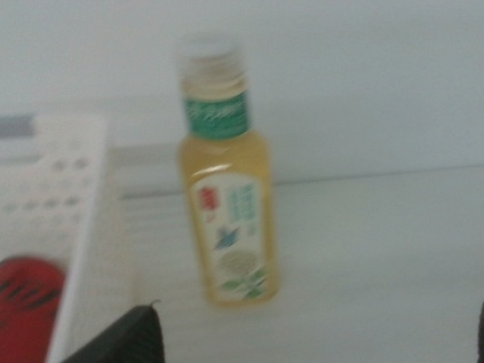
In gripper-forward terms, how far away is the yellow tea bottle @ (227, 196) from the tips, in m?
0.209 m ahead.
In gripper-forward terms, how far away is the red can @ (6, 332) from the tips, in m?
0.161 m ahead.
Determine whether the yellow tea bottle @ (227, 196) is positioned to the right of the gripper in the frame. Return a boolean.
false
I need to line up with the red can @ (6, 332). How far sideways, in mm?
Roughly 180 mm left for the red can @ (6, 332).
